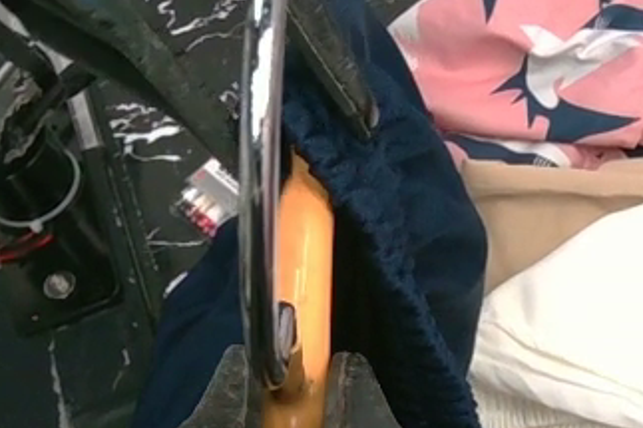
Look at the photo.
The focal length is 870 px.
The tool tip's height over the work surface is 13 inches.
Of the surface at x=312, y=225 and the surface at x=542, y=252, the surface at x=542, y=252 is lower.
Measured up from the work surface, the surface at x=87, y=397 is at 0 inches.
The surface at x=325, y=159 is 13 inches above the work surface.
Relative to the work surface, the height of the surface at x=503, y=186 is 2 inches.
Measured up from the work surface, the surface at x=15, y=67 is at 5 inches.
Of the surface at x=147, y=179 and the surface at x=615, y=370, the surface at x=147, y=179 is lower.
